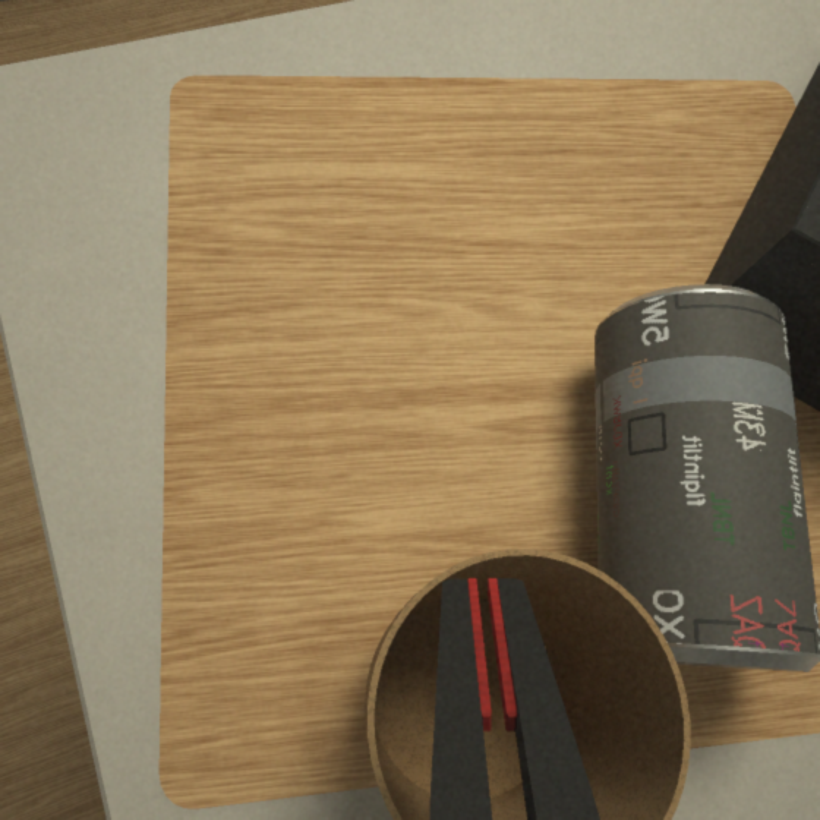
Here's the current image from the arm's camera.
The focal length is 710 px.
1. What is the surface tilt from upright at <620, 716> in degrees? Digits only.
3
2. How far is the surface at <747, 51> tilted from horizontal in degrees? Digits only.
0
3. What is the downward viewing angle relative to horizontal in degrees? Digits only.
70
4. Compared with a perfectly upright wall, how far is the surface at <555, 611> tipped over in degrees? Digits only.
3
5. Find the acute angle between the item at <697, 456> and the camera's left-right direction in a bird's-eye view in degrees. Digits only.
86
